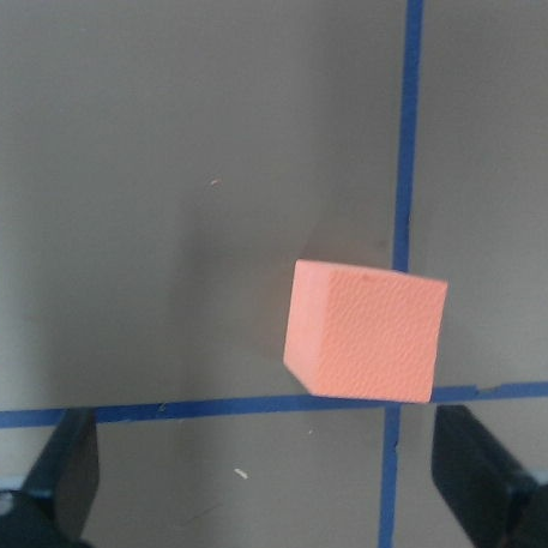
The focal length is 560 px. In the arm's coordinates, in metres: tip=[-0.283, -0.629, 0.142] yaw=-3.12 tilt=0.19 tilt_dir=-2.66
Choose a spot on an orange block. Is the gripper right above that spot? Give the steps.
Orange block: at (363, 324)
Where the gripper would land: (202, 319)
Offset right in the image ≈ 0.071 m
Offset up in the image ≈ 0.005 m
Image right, in the arm's axes = (cos(yaw), sin(yaw)) = (cos(-3.12), sin(-3.12)) = (-1.000, -0.022)
Image up, in the arm's axes = (-sin(yaw), cos(yaw)) = (0.022, -1.000)
Move = offset right * image right + offset up * image up = 0.071 * (-1.000, -0.022) + 0.005 * (0.022, -1.000) = (-0.071, -0.007) m
New position = tip + move = (-0.283, -0.629) + (-0.071, -0.007) = (-0.354, -0.636) m
Distance to move = sqrt((-0.071)^2 + (-0.007)^2) = 0.071 m
Lined up (within 0.02 m)? 0.071 >= 0.02, so no
